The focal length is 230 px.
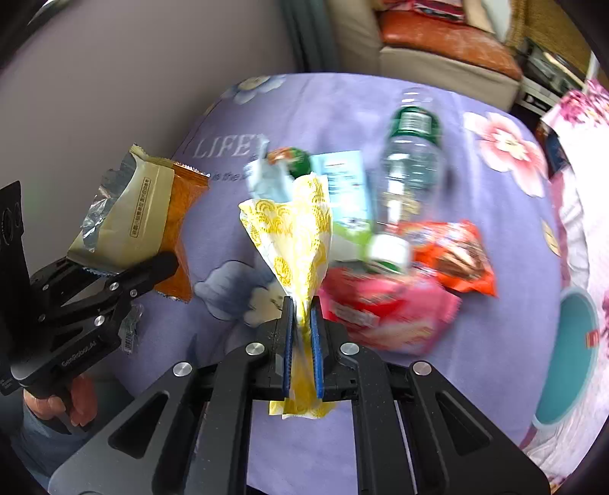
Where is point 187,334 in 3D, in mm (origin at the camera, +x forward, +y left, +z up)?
(221, 123, -97)

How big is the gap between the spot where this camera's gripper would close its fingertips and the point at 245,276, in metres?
0.115

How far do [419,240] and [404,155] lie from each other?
0.232ft

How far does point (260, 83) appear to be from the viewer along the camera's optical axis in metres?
0.364

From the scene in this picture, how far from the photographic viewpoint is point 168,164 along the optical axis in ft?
0.471

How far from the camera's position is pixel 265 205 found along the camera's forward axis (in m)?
0.126

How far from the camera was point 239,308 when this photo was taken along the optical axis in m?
0.218

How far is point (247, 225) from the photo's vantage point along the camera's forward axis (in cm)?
12.7

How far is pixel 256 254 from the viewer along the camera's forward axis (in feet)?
0.769

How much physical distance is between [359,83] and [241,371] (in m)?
0.402

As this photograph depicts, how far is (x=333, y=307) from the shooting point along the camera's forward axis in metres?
0.159

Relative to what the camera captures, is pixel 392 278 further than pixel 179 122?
No

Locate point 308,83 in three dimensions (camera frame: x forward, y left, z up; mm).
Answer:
(331, -12, 277)

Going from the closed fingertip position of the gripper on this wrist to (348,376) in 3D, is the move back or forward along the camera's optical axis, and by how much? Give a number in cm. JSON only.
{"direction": "back", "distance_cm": 6.0}

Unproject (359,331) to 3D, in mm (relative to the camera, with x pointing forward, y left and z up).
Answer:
(151, -40, -60)

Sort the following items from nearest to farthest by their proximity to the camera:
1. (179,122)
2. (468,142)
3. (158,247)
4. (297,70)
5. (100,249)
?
(100,249) < (158,247) < (468,142) < (179,122) < (297,70)

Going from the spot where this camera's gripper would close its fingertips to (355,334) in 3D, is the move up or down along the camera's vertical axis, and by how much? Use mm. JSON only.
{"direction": "down", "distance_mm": 26}

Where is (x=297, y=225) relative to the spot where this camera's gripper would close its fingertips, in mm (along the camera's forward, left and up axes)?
(-11, 3, 47)

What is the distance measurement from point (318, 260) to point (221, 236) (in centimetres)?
17.5

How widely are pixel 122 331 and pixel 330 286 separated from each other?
275 mm

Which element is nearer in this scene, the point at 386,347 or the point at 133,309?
the point at 386,347

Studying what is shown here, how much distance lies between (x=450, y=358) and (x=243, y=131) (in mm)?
385

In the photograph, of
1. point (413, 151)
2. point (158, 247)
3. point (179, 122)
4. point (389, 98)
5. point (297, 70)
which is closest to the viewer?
point (158, 247)

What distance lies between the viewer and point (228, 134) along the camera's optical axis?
1.055 feet

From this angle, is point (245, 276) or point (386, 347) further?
point (245, 276)

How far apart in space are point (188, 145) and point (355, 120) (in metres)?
0.270

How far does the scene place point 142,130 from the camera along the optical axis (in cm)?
33.3
